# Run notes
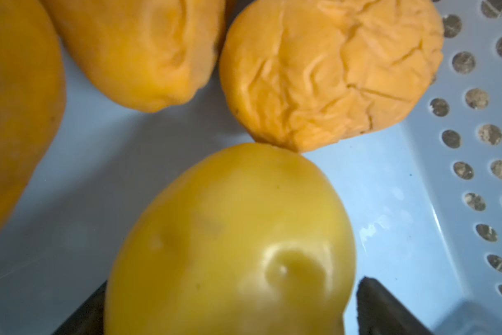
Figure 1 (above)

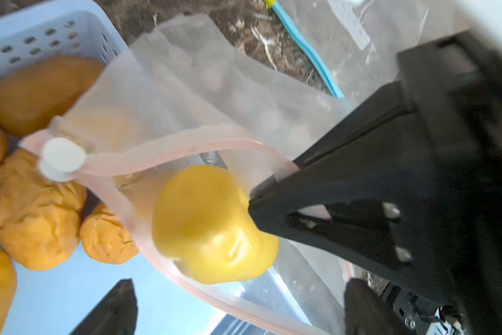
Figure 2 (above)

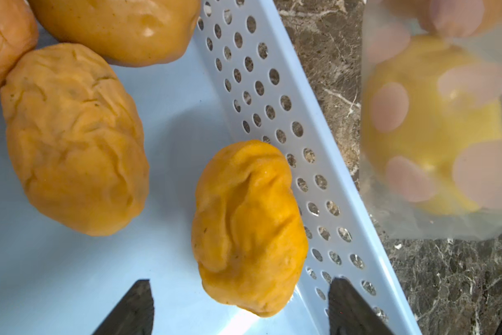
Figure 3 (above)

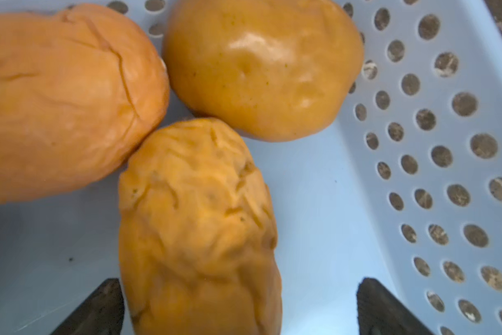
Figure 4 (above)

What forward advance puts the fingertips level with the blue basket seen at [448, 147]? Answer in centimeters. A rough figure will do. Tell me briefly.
3 cm from the fingertips.
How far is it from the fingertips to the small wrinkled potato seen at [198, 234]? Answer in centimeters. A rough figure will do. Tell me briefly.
Close to 3 cm.
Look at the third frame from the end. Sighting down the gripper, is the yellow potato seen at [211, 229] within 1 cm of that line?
No
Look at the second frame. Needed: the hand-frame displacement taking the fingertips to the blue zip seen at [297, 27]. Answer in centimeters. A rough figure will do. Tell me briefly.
Move the gripper 8 cm right, 4 cm up and 37 cm forward.
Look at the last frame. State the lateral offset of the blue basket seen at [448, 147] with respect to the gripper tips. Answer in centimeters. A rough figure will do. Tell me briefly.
8 cm right, approximately.
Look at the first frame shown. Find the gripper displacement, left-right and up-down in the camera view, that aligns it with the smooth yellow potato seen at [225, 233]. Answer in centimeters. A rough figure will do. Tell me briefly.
About 0 cm left and 4 cm up.
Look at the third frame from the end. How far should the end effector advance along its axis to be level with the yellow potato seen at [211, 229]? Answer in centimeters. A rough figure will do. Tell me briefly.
4 cm more.
